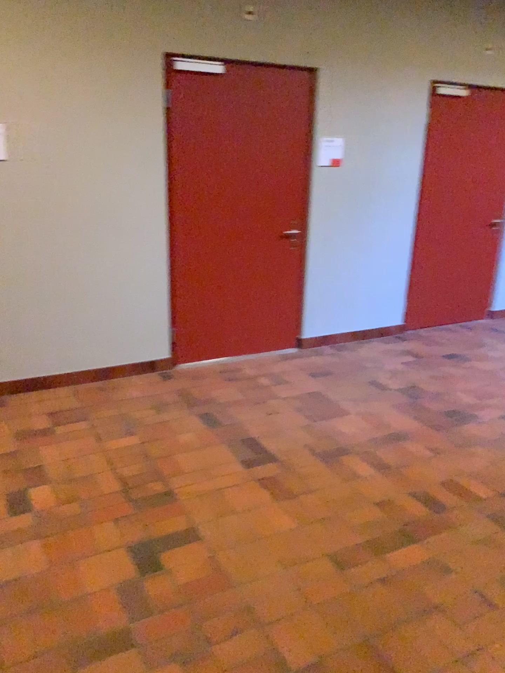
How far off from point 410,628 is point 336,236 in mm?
3274

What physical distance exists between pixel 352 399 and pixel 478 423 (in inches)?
31.2

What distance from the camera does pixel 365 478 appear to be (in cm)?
284

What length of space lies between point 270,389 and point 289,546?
1.64 meters

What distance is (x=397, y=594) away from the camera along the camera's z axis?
6.83ft

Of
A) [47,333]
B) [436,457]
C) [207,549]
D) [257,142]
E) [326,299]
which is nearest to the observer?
[207,549]

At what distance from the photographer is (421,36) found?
14.1 feet

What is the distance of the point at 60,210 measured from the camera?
11.7ft

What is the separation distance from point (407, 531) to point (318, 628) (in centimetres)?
69

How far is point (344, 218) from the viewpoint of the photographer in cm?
464

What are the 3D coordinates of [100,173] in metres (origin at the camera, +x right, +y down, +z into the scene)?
(-0.99, -1.01, 3.64)

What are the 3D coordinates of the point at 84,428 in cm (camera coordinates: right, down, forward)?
(-98, 58, 328)

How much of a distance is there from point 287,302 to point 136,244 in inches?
53.7

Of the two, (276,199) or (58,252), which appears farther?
(276,199)

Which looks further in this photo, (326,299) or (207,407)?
(326,299)

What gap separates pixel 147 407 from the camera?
11.7ft

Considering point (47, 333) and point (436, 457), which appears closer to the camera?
point (436, 457)

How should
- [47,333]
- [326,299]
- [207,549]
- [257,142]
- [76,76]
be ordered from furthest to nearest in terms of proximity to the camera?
[326,299] > [257,142] > [47,333] > [76,76] > [207,549]

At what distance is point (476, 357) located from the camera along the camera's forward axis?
460 cm

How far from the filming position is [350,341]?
4848 mm

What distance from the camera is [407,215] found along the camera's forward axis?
4766 millimetres

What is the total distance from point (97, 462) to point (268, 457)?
2.95ft

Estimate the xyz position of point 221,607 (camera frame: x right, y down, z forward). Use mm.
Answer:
(-110, 1003, 2018)
